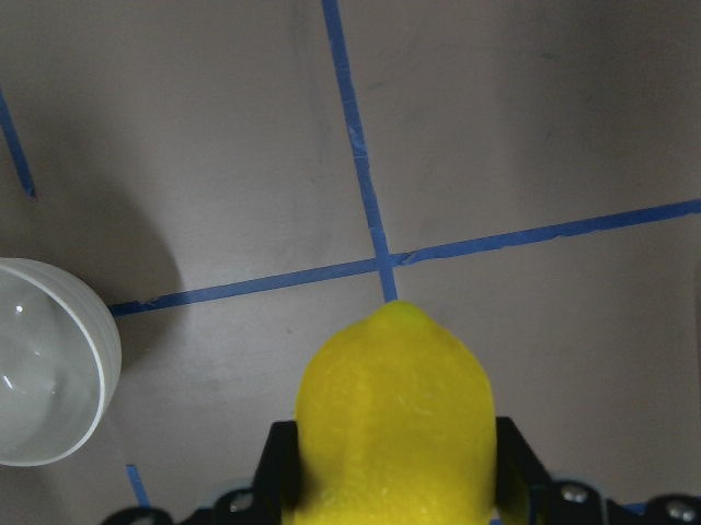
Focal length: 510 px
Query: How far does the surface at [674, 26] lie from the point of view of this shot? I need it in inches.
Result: Roughly 12.1 in from the viewpoint.
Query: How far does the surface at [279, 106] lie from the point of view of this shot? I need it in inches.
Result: Roughly 13.3 in from the viewpoint.
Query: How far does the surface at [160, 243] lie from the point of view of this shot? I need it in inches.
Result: Roughly 14.6 in from the viewpoint.
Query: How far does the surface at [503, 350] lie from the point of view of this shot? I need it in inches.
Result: Roughly 14.8 in from the viewpoint.
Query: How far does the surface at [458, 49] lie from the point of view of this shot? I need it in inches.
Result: Roughly 12.6 in from the viewpoint.
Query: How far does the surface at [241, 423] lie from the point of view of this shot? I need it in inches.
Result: Roughly 16.1 in from the viewpoint.
